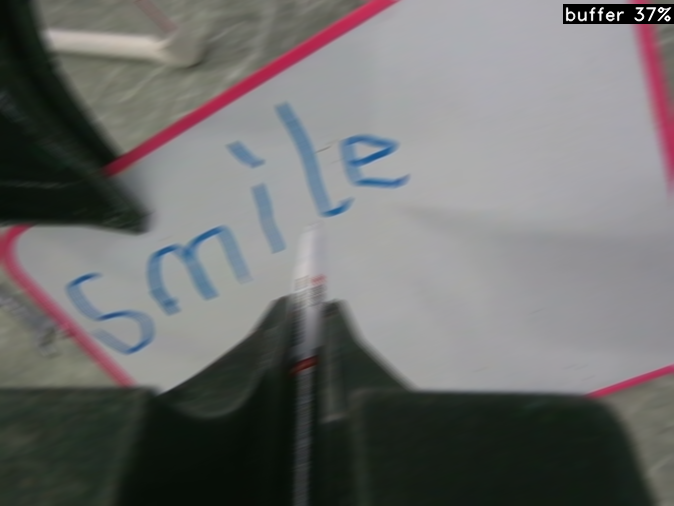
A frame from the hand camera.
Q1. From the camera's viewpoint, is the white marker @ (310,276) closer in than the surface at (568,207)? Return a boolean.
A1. true

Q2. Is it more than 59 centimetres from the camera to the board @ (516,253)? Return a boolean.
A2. false

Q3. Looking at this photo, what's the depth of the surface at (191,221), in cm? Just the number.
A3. 24.6

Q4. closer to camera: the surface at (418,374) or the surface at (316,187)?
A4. surface at (316,187)

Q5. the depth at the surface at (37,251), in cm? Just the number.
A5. 25.7

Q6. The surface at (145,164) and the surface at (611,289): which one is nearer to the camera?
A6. surface at (145,164)

